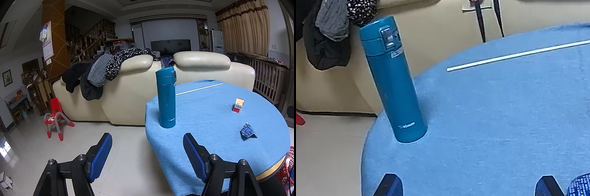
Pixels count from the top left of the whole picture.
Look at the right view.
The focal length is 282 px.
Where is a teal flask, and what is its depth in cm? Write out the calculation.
Pixel: (395, 80)
Edge pixels: (376, 87), (410, 75)
Apparent size = sqrt((410 - 376)^2 + (87 - 75)^2) = 36 px
True size: about 6.1 cm
Distance from the camera = focal length * true size / apparent size = 282 * 6.1 / 36 = 47.8 cm
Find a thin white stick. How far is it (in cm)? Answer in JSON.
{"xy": [537, 51], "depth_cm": 74.6}
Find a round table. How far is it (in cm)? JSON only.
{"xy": [507, 148], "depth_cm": 45.1}
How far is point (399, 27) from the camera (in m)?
1.074
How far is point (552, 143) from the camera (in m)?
0.442
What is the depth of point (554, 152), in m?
0.424
